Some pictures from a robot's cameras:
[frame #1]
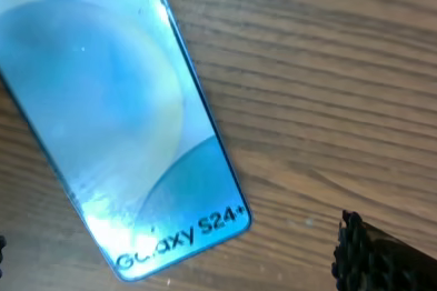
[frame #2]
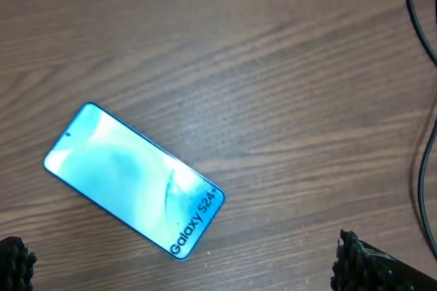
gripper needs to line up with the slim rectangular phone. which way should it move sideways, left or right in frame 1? left
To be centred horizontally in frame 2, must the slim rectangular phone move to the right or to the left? right
